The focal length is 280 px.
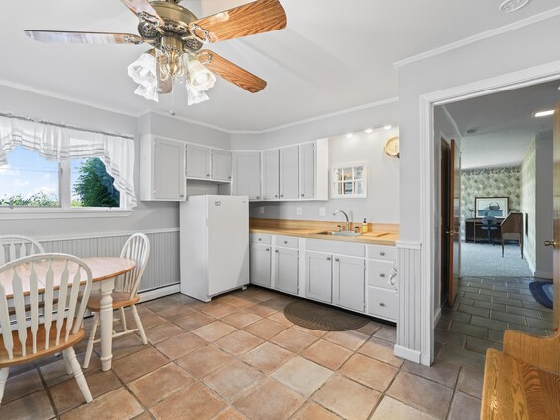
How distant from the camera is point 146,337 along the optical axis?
2.61 m

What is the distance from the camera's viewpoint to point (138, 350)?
2.41 meters

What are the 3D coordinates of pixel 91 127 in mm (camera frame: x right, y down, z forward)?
(-2162, -947, 3249)

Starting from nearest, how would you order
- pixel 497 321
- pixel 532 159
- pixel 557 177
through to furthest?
pixel 557 177
pixel 497 321
pixel 532 159

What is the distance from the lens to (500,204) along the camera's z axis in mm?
8800

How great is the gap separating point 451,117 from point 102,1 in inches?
142

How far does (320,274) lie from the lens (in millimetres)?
3293

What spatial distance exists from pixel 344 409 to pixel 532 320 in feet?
8.35

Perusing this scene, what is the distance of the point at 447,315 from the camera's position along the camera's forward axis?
3049mm

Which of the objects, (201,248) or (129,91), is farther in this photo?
(201,248)

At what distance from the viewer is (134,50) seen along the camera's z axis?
2.15 m

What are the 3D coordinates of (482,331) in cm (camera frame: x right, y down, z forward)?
(195, 117, 264)

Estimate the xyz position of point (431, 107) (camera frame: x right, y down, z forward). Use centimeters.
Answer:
(117, -78, 212)

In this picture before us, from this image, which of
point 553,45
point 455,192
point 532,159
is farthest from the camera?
point 532,159

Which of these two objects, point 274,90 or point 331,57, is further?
point 274,90

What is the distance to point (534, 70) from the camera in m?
1.68

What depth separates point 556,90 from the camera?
2.67 metres

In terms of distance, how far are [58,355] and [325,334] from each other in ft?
7.56

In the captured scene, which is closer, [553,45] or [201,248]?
[553,45]

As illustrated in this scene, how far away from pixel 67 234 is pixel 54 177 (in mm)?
638

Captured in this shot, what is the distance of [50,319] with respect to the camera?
5.42ft

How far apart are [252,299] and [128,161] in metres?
2.32

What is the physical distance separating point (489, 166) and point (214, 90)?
29.6 ft
